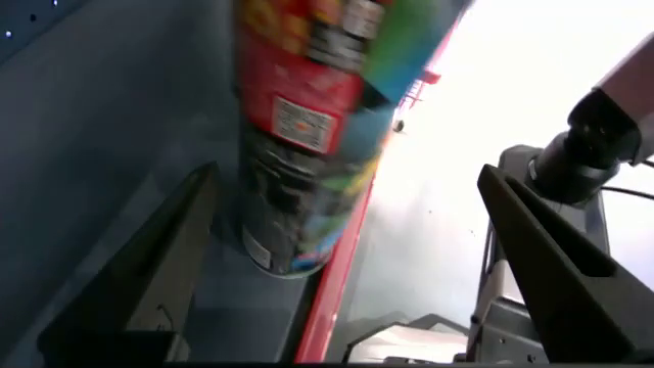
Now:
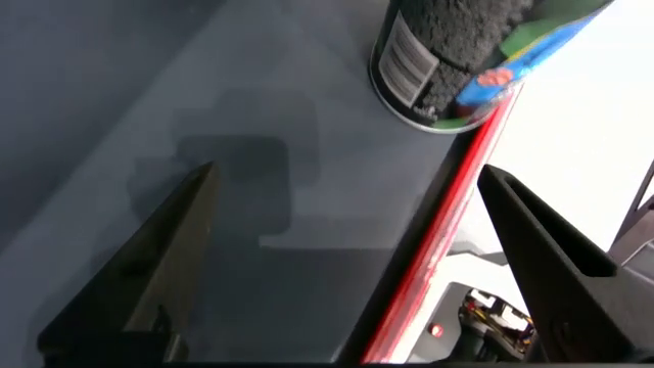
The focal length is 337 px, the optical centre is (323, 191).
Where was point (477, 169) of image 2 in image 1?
[323, 301]
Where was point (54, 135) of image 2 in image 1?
out of view
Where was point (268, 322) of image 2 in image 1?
out of view
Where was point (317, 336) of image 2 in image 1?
out of view
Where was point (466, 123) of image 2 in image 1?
[308, 271]
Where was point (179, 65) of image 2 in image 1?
[85, 265]
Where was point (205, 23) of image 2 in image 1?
[107, 225]
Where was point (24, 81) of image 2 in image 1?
out of view
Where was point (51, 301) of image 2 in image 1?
out of view
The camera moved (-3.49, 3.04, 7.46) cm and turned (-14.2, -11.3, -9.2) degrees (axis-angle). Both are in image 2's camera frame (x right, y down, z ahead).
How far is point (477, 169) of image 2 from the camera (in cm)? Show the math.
Match in image 1: (323, 301)
Lens distortion: small
Corrected for the turn = (323, 301) rotated by (14.2, 11.3, 9.2) degrees = (378, 219)
Disparity in x = 378 - 477 = -99 px
Pixels from centre = 378 - 323 = 55 px
Depth = (focal length * move right - pixels from centre * move ahead) / disparity = (337 * (-3.49) - 55 * 7.46) / (-99) = (-1176.13 - 410.3) / (-99) = -1586.43 / (-99) = 16.0 cm
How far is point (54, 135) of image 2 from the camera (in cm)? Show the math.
Match in image 1: out of view, so can't triangulate
Depth ~ 15.0 cm
